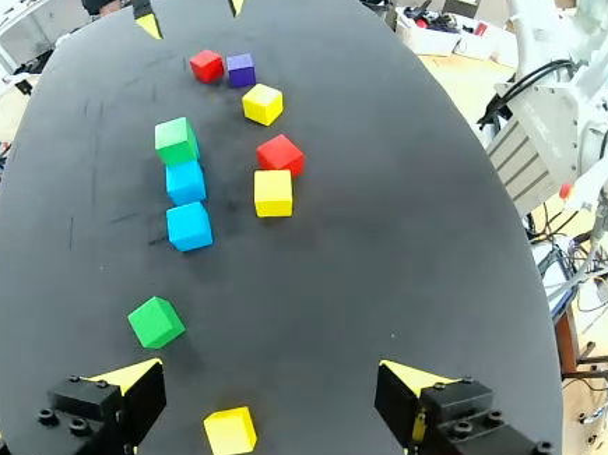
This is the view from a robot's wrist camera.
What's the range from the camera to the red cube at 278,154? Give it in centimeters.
Approx. 24.7 centimeters.

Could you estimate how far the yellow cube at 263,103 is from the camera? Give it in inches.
Approx. 10.5 inches.

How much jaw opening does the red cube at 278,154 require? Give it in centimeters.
Approx. 4.2 centimeters.

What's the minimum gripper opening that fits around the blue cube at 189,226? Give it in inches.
Approx. 1.4 inches.

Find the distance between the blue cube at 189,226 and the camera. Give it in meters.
Approx. 0.233 meters.

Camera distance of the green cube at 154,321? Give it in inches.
Approx. 8.3 inches.

